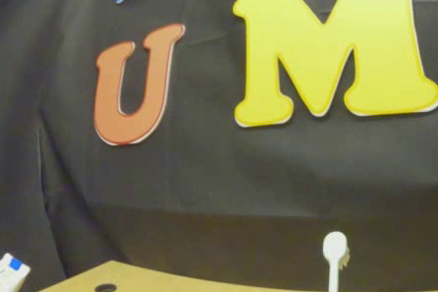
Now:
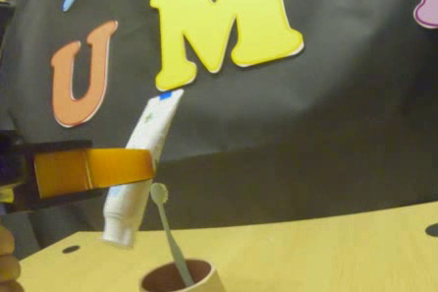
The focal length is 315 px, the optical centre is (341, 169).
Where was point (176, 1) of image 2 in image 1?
[269, 12]
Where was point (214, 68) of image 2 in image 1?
[319, 110]
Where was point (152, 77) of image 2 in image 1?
[230, 105]
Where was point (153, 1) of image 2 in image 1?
[237, 7]
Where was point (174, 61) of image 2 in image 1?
[262, 90]
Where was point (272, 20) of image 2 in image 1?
[402, 61]
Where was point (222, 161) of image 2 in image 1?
[318, 226]
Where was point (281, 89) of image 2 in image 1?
[408, 151]
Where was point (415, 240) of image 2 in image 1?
out of view
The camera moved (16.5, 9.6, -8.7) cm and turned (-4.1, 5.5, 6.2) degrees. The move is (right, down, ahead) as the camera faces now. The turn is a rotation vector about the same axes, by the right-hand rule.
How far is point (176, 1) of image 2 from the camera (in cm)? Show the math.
In image 1: (269, 12)
Lens distortion: too large to triangulate
Estimated depth ≈ 55.8 cm
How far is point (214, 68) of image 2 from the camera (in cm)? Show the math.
In image 1: (319, 110)
Lens distortion: too large to triangulate
Estimated depth ≈ 58.1 cm
